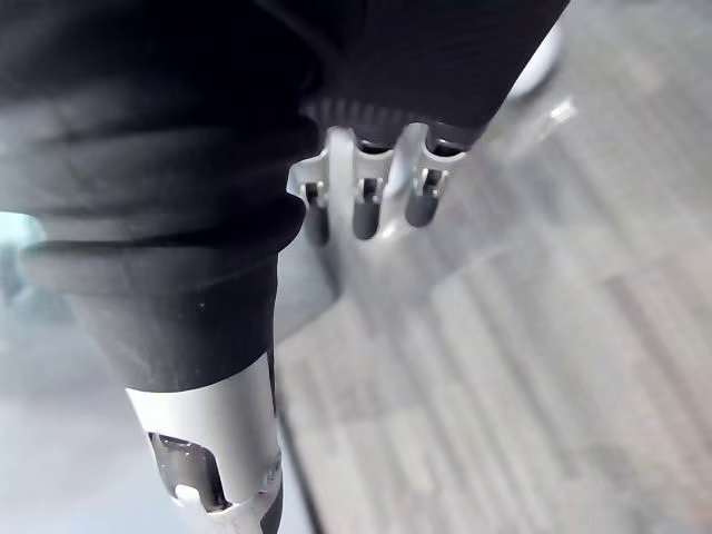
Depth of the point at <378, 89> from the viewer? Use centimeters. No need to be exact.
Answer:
7 centimeters
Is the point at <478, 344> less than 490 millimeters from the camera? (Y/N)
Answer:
N
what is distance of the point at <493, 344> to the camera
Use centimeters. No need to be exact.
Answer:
65 centimeters
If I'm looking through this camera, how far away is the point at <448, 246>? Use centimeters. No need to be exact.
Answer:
69 centimeters
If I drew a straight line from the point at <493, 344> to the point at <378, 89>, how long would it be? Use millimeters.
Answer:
665 millimeters
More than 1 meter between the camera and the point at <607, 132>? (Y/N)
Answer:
N
